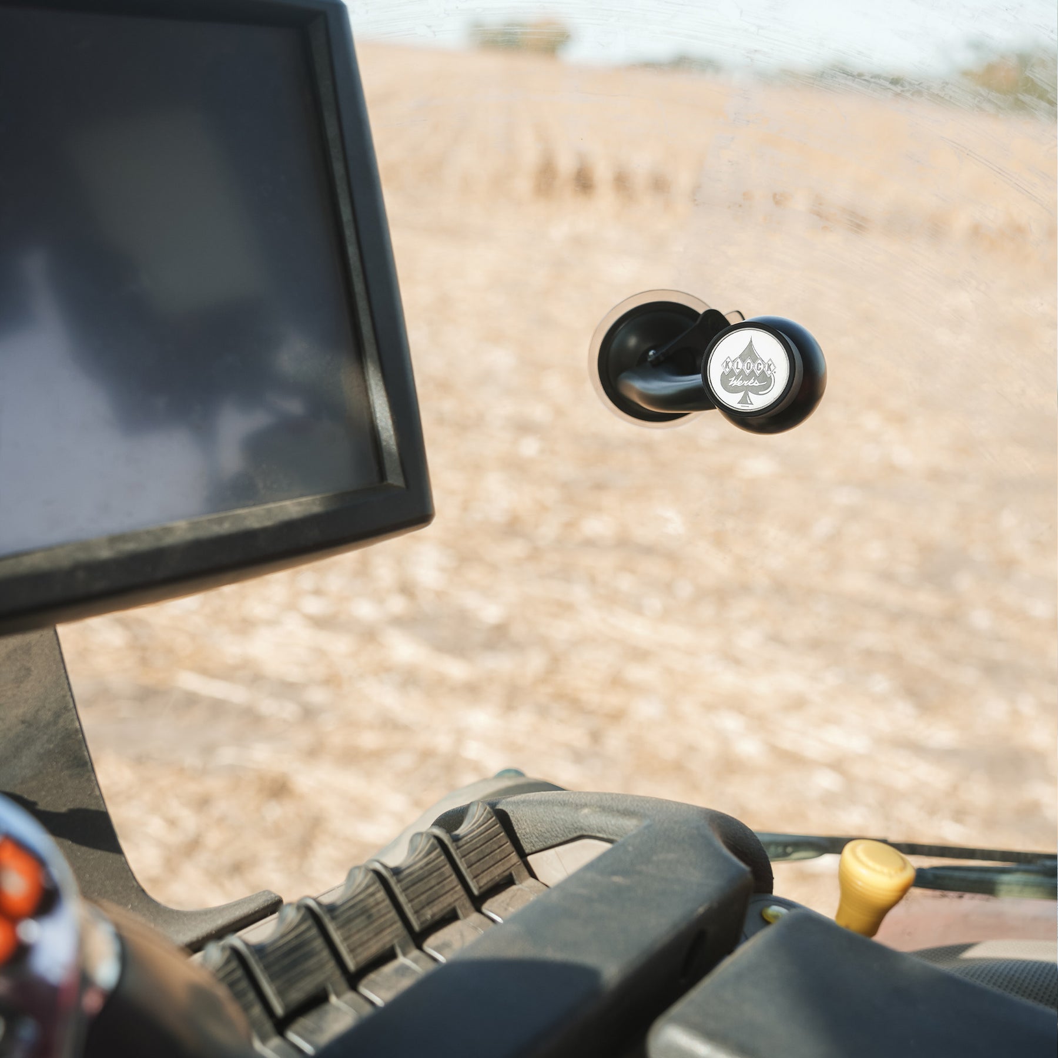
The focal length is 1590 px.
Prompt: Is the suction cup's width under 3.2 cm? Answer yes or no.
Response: No.

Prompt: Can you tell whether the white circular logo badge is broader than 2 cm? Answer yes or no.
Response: Yes.

